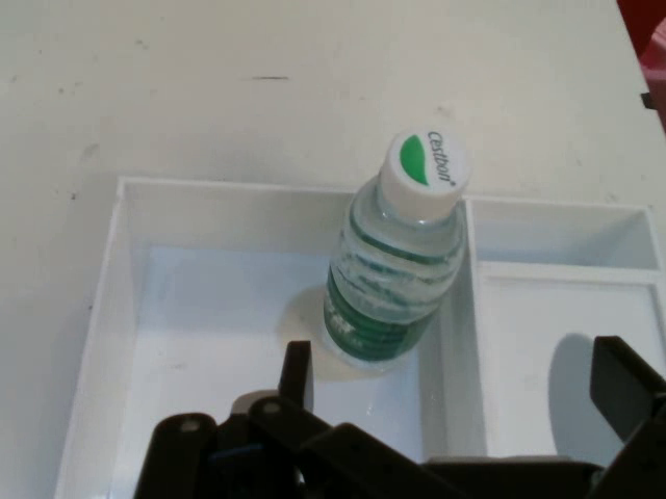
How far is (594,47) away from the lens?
20.82 inches

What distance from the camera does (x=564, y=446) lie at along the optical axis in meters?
0.30

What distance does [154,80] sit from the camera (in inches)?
18.81

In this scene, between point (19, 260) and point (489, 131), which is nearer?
point (19, 260)

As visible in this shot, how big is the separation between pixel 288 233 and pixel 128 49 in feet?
0.71

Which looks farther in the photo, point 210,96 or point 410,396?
point 210,96

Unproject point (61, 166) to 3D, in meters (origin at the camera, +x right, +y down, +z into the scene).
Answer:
(-0.186, -0.056, 0.435)

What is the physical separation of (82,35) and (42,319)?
23.8 cm

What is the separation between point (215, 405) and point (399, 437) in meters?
0.11

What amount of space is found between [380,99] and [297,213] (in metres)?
0.15

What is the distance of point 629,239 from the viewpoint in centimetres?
37.5

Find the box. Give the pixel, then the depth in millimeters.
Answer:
(114,312), 341 millimeters

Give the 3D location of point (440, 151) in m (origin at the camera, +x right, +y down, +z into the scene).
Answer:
(0.043, -0.040, 0.255)

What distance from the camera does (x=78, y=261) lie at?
1.317ft

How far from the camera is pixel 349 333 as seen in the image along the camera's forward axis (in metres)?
0.33

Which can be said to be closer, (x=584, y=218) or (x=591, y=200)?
(x=584, y=218)

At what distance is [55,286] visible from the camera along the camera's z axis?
39.2cm

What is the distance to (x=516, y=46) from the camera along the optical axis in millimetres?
524
